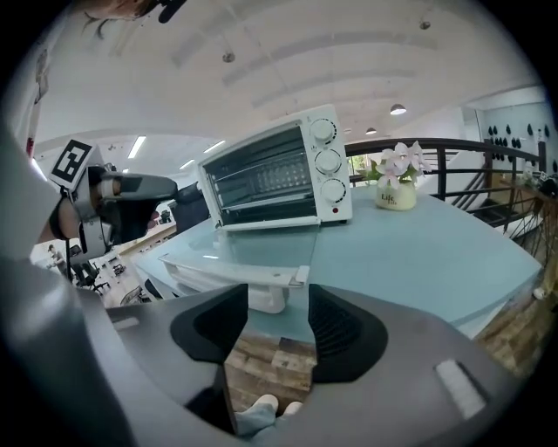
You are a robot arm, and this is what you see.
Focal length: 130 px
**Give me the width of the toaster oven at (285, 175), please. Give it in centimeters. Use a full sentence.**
The span of the toaster oven at (285, 175) from edge to edge is 24.5 centimeters.

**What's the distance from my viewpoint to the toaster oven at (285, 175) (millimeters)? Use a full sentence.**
The toaster oven at (285, 175) sits 538 millimeters from the camera.

